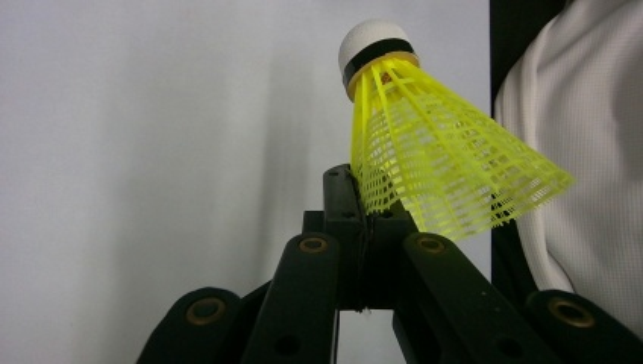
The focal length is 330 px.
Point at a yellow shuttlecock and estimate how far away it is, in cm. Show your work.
Position in the image: (439, 160)
Endpoints: (368, 213), (464, 102)
Size in the image = √((464 − 368)² + (213 − 102)²) = 147 px
True size ≈ 4.1 cm
Distance = focal length × true size ÷ size in the image = 330 × 4.1 ÷ 147 = 9.2 cm
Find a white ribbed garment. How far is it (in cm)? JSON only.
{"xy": [570, 94], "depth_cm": 24.7}
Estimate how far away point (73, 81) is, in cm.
20.4
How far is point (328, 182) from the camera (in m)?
0.10
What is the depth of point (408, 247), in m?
0.07
